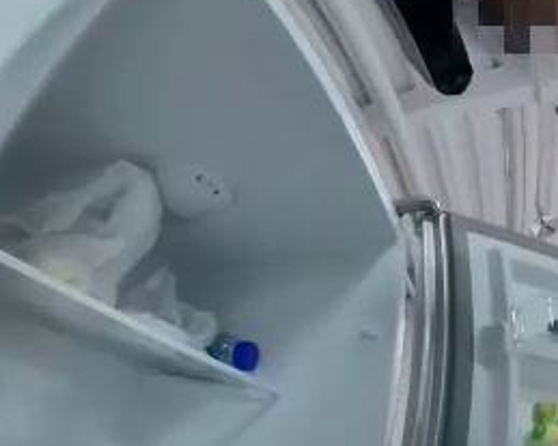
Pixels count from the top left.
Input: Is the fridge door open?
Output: Yes, it is open.
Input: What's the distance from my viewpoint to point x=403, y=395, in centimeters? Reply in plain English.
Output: 32.8 cm.
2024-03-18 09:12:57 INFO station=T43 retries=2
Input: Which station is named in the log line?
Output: T43
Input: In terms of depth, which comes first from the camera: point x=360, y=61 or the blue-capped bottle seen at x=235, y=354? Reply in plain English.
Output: Pretty sure it's the blue-capped bottle seen at x=235, y=354.
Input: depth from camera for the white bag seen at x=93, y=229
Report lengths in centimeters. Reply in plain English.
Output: 32.3 cm.
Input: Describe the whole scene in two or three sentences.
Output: The view is tilted and looks into an open fridge with pale grey inner walls. Crumpled whitish plastic bags and a bottle with a blue cap sit on a shelf, and a rounded white fitting with small dark marks is on the back wall. To the right, the open door has something green on it, and a white ribbed surface is visible above.
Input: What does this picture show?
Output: It shows the inside of an open, mostly empty fridge holding some plastic bags and a blue-capped bottle.
